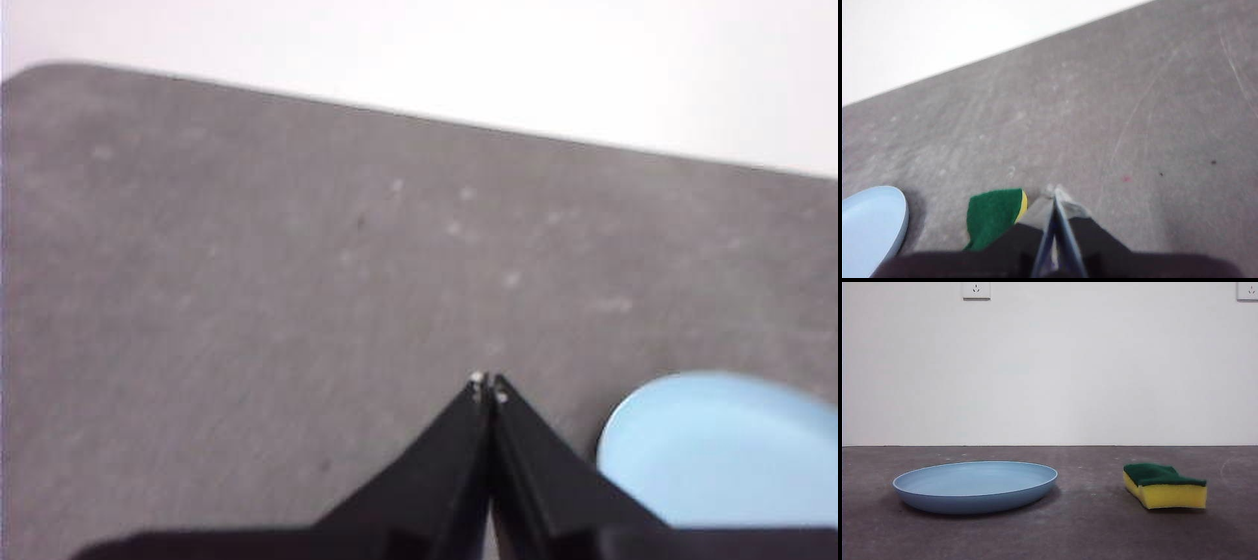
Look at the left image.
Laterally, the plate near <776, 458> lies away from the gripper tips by 6.6 in right.
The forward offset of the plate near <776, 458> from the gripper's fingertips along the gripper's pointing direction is 8.5 in.
